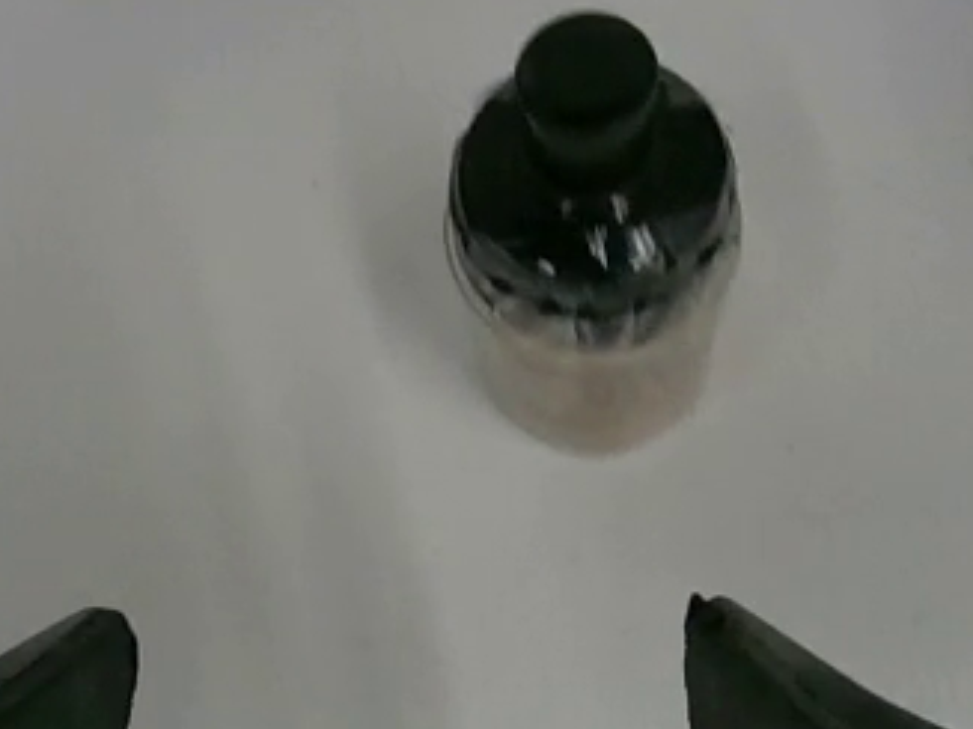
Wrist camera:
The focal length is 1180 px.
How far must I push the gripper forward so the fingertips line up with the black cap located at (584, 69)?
about 10.1 cm
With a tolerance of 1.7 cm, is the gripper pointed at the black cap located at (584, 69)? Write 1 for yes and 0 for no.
0
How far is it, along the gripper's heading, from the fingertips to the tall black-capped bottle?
about 9.9 cm
